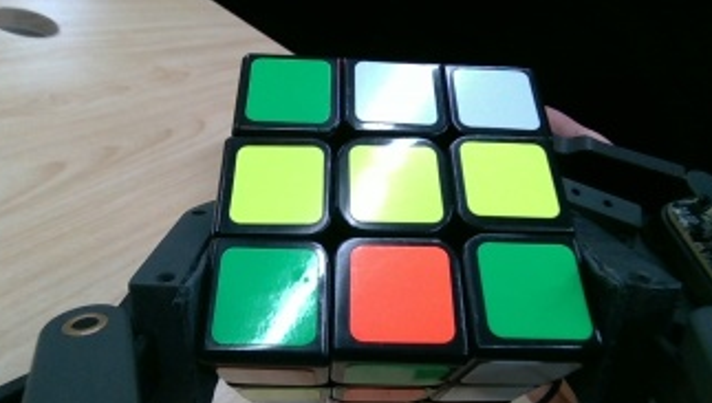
Which lies at a shorter distance from the camera: pixel <162, 148> or pixel <71, 357>?
Answer: Pixel <71, 357>
Which lies at a shorter distance from the camera: pixel <166, 205> or pixel <497, 289>?
Answer: Pixel <497, 289>
Which lies at a shorter distance from the camera: pixel <1, 249> or pixel <168, 274>?
Answer: Pixel <168, 274>
Find the distance between pixel <331, 179> and the camera. Use inches.
Answer: 3.5 in
How far off is pixel <168, 274> from pixel <331, 179>? Use inches.
Answer: 1.3 in
